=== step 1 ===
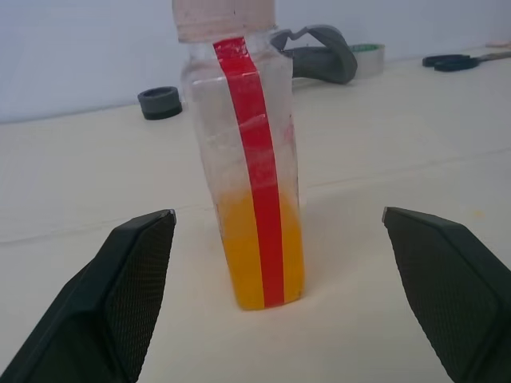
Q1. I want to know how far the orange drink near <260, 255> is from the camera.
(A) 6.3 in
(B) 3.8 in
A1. A

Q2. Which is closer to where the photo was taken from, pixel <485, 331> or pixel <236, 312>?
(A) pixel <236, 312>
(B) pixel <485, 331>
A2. B

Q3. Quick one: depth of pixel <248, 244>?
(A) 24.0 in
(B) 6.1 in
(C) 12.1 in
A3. B

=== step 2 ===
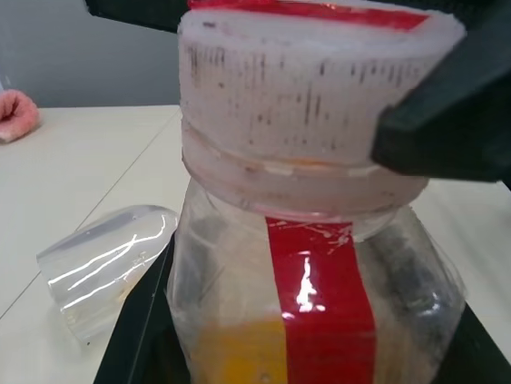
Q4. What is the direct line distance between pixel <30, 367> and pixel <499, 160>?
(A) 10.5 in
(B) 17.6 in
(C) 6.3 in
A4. A

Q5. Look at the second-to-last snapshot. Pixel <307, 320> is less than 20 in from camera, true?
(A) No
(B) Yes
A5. B

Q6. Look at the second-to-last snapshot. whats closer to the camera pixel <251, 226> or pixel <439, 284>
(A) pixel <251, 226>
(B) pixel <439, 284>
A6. B

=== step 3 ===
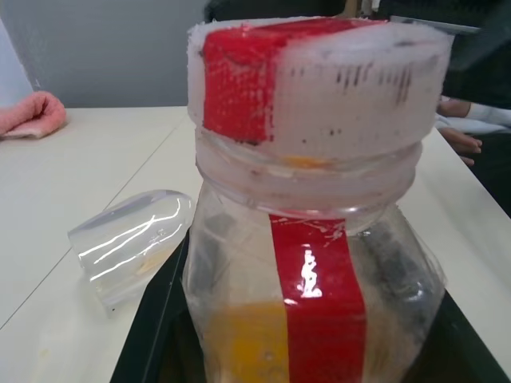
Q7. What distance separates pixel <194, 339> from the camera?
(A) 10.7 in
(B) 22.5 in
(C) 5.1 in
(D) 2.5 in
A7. D

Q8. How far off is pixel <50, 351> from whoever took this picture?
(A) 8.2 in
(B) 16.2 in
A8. A

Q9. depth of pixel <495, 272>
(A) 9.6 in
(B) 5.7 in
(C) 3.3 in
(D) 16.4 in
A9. A

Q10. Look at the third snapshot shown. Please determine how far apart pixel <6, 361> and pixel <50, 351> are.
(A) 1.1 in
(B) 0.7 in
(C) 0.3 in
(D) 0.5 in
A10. A

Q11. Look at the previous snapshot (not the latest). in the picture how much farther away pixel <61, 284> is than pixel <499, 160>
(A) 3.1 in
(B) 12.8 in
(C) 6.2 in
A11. C

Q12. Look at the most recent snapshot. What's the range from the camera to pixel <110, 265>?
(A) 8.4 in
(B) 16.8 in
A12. A

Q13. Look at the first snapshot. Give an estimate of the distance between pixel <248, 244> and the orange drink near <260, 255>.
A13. 0.4 in

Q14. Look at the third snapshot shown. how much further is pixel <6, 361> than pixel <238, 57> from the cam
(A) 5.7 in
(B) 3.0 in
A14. A

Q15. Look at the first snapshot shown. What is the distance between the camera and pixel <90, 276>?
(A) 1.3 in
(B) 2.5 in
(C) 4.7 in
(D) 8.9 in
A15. B

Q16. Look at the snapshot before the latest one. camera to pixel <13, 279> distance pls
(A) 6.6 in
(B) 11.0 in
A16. B

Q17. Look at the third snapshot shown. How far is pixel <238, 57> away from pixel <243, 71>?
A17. 0.1 in

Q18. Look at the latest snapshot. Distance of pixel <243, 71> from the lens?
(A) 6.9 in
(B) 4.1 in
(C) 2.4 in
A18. C

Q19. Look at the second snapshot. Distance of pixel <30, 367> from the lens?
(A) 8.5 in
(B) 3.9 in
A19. A

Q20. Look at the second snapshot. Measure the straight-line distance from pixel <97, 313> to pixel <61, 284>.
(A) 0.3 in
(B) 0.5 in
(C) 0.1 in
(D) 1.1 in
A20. D

